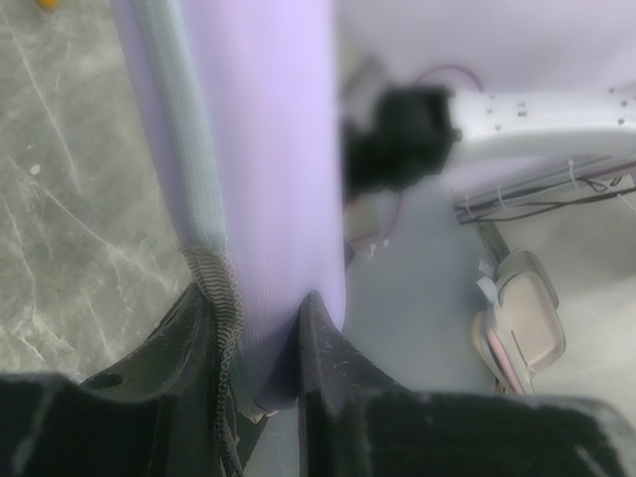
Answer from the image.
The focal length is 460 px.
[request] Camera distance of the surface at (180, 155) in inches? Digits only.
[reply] 4.2
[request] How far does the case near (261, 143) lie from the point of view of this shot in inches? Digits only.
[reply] 4.3
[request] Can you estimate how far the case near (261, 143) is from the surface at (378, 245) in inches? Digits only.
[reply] 18.9
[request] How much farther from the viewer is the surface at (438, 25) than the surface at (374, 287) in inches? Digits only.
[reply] 4.3
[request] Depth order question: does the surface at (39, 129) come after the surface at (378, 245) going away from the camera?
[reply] no
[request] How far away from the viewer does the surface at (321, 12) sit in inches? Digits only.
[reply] 4.8
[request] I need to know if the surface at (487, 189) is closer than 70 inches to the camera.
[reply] yes
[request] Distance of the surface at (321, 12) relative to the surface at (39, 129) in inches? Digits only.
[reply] 10.2
